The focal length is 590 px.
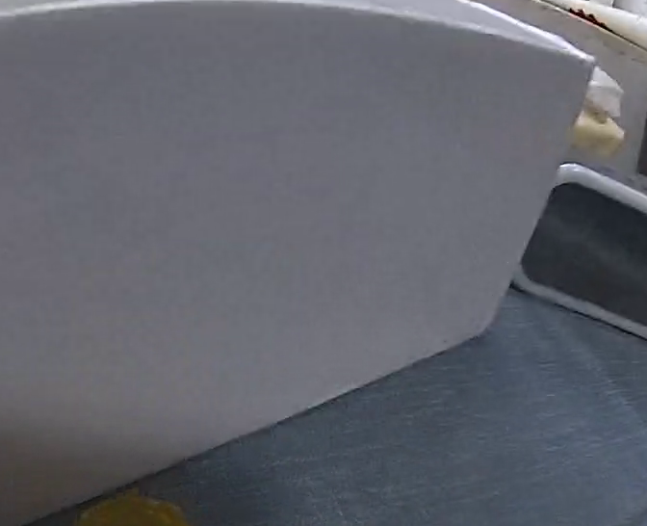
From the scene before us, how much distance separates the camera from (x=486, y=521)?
0.163 metres

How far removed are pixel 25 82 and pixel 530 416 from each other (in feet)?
0.642

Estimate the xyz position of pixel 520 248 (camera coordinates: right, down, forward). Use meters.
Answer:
(0.074, -0.009, 0.215)

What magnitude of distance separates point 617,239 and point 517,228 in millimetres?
91

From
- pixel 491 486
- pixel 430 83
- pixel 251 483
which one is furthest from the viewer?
pixel 491 486

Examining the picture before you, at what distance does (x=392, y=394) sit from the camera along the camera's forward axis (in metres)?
0.197

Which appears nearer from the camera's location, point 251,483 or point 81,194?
point 81,194

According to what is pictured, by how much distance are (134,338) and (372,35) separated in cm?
7.8

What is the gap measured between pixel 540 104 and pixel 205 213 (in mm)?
115

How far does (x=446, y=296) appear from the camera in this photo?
19.6cm

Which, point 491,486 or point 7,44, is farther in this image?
point 491,486

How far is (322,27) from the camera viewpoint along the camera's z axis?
10.4 centimetres

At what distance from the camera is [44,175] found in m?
0.083

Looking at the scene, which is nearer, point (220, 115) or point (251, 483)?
point (220, 115)

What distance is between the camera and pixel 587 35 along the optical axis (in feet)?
1.695

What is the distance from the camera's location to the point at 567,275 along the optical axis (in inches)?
10.73

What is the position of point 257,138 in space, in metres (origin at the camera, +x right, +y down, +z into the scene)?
(-0.011, -0.023, 0.108)

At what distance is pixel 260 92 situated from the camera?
0.337ft

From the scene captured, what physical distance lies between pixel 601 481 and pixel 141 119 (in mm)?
191

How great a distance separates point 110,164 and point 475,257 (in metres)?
0.134

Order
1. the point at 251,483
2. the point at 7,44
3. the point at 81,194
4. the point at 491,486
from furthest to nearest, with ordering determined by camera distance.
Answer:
the point at 491,486
the point at 251,483
the point at 81,194
the point at 7,44

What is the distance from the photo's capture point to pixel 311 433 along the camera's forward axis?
0.174m

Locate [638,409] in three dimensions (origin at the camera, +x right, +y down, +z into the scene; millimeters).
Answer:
(143, 53, 232)
